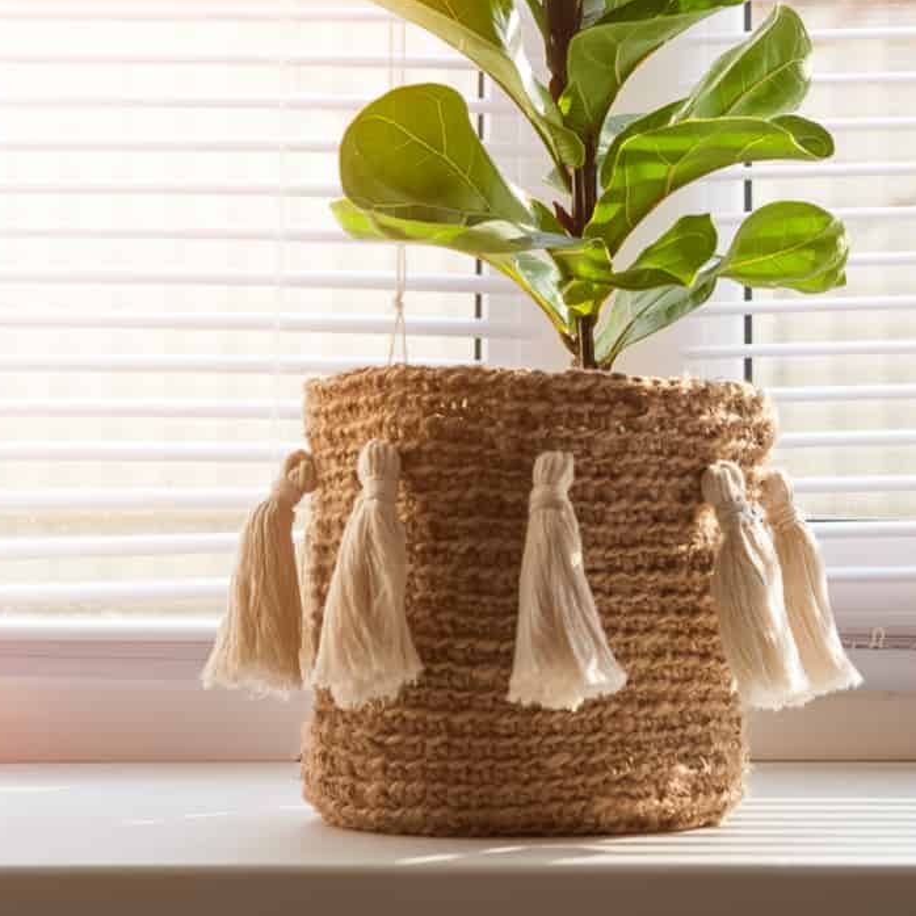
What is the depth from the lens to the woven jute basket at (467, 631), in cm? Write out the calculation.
Edge pixels: (305, 438), (774, 438)
True size parallel to the image plane ≈ 20.2 cm
Size in the image = 774 - 305 = 469 px
Focal length ≈ 4950 px
Depth = focal length · true size / size in the image = 4950 · 20.2 / 469 = 213.2 cm
